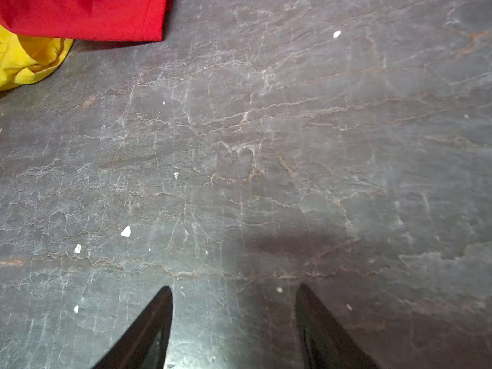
TCP lateral offset to the red shorts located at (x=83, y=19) (inches; count left as positive): +6.6
up/down move to align with the red shorts (tool frame) (inches; positive means down): -5.3
the red shorts distance from lens (inches): 9.5
